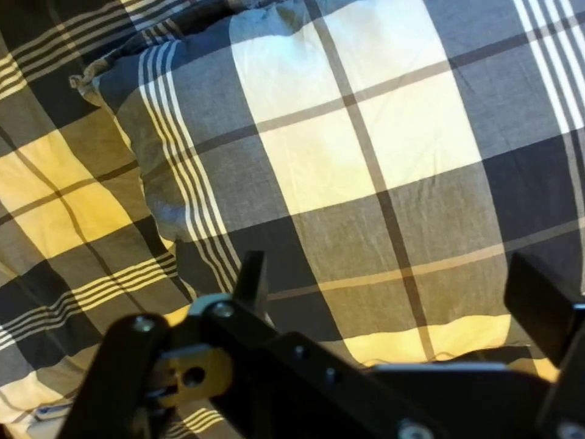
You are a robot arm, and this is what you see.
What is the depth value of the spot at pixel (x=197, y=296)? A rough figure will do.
I'd say 48 cm.
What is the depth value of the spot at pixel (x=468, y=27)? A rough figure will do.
I'd say 33 cm.
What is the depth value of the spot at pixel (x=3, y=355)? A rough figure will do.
I'd say 74 cm.
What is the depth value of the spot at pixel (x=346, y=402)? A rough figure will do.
I'd say 8 cm.
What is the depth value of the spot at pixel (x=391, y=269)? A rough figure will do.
I'd say 38 cm.
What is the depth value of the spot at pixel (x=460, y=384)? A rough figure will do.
I'd say 9 cm.
